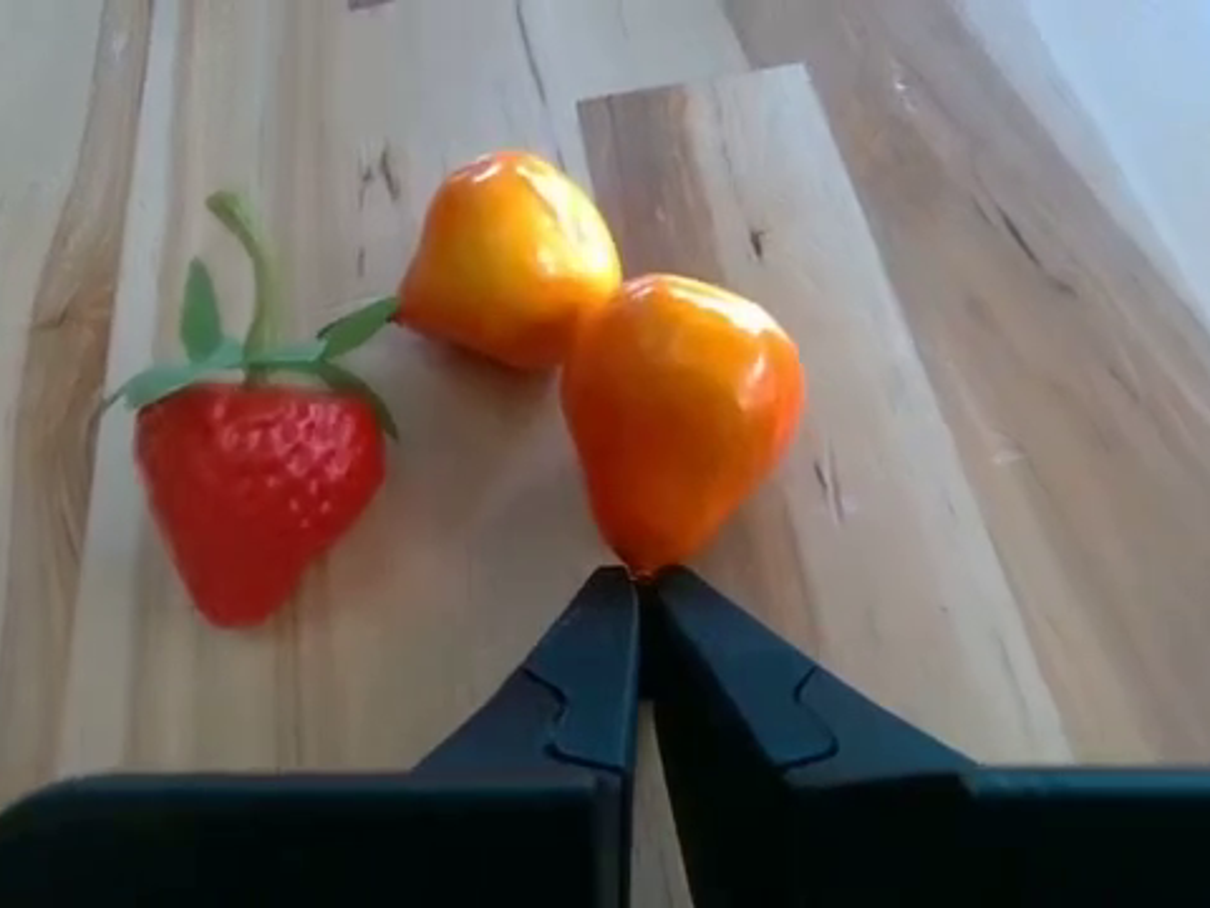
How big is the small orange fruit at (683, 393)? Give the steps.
Physical size ≈ 3.1 cm
Endpoints: (587, 497), (761, 310)
Size in the image = √((761 − 587)² + (497 − 310)²) = 255 px
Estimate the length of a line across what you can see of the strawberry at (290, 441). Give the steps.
Physical size ≈ 3.2 cm
Endpoints: (147, 371), (380, 486)
Size in the image = √((380 − 147)² + (486 − 371)²) = 260 px
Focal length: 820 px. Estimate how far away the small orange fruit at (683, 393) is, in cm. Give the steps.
Distance = focal length × physical size ÷ size in the image = 820 × 3.1 ÷ 255 = 10.0 cm
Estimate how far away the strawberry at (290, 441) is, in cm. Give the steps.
Distance = focal length × physical size ÷ size in the image = 820 × 3.2 ÷ 260 = 10.1 cm
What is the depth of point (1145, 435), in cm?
11.5
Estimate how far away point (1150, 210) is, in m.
0.130
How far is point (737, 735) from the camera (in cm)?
6.5
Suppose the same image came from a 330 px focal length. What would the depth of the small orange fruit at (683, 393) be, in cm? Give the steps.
Distance = focal length × physical size ÷ size in the image = 330 × 3.1 ÷ 255 = 4.0 cm
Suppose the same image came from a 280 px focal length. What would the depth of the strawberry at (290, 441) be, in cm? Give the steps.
Distance = focal length × physical size ÷ size in the image = 280 × 3.2 ÷ 260 = 3.4 cm
